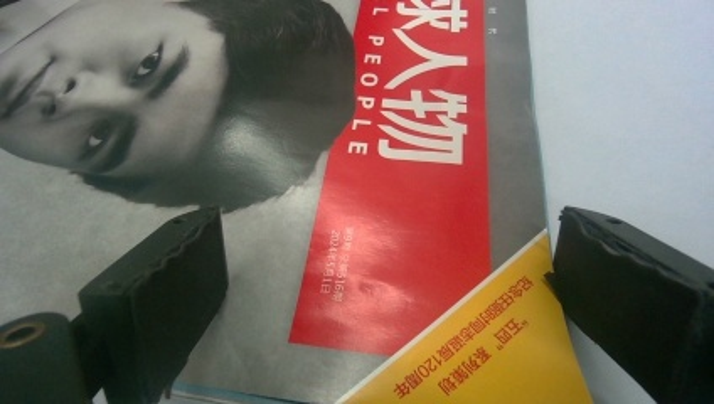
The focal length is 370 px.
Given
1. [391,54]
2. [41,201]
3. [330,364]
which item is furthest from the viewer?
[391,54]

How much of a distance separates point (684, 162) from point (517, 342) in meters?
0.088

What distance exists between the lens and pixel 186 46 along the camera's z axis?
0.438 feet

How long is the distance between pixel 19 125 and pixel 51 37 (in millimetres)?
49

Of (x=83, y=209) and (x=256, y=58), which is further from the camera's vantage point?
(x=256, y=58)

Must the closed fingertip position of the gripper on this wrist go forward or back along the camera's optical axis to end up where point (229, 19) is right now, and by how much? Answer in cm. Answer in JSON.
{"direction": "forward", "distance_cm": 3.0}

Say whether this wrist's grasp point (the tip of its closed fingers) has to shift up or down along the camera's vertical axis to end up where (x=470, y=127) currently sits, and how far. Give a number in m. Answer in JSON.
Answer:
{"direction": "up", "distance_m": 0.028}

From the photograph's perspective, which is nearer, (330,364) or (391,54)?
(330,364)

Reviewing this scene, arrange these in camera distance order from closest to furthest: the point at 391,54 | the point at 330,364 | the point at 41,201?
the point at 330,364 < the point at 41,201 < the point at 391,54

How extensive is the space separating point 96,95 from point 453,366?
13.6 centimetres

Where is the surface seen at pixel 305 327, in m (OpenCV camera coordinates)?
(-0.012, 0.029, 0.084)

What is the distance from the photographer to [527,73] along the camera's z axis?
121 millimetres

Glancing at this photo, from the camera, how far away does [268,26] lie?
0.139m

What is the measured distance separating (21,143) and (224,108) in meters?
0.062

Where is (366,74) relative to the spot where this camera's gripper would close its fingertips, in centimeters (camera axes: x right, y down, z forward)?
(-0.6, -4.9, 0.9)

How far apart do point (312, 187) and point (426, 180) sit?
3.1 cm

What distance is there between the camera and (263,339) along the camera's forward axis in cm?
8.3

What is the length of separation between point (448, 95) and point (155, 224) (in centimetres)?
9.3

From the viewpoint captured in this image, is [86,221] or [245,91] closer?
[86,221]

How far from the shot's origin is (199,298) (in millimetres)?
76

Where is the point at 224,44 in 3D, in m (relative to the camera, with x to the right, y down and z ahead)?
(-0.048, -0.058, 0.133)

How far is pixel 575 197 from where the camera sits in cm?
10.4

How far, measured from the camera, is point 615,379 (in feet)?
0.257

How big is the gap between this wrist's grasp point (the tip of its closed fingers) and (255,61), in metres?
0.072

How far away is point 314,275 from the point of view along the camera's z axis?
8.9 centimetres

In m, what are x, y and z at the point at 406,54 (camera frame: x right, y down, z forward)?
(0.017, -0.051, 0.127)

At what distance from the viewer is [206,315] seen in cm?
7.9
